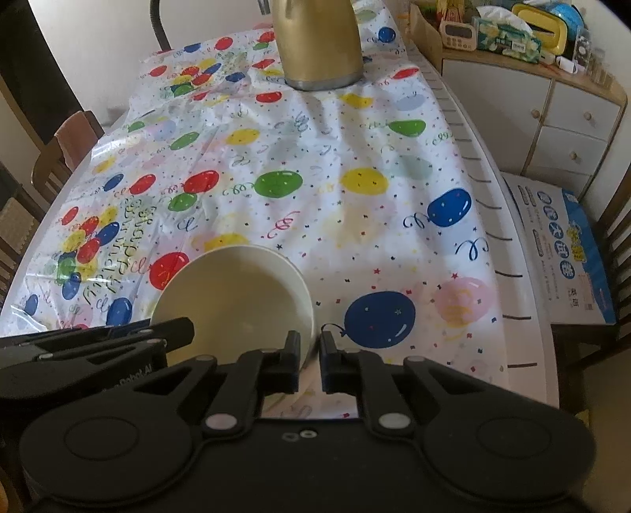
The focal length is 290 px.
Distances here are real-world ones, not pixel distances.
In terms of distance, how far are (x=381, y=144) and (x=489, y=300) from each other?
22.0 cm

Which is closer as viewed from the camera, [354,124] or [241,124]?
[354,124]

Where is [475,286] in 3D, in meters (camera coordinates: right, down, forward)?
(0.130, 0.014, 0.205)

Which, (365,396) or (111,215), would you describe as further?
(111,215)

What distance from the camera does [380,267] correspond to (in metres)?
0.239

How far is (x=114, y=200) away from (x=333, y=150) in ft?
1.114

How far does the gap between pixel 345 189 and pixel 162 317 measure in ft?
0.680

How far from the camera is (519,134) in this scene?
21.45 inches

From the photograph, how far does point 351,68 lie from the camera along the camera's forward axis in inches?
16.04

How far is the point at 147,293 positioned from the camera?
26.8 cm

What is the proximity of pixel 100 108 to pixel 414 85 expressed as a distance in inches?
48.60

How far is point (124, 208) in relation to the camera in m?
0.357

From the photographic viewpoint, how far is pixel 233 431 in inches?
2.07

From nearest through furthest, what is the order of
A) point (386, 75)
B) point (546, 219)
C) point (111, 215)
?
point (111, 215)
point (386, 75)
point (546, 219)

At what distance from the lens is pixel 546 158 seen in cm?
57.5

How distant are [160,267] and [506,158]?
0.821 m

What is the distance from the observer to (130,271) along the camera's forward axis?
28.8 centimetres

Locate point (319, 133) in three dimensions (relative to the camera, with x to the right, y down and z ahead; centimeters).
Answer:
(1.2, -17.4, 34.9)

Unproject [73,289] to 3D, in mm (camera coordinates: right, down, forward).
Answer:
(-313, 27, 297)

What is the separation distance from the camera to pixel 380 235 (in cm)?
25.5

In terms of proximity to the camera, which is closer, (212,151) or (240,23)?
(212,151)

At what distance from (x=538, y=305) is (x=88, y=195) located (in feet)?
2.160

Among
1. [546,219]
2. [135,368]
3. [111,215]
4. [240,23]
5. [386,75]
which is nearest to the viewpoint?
[135,368]
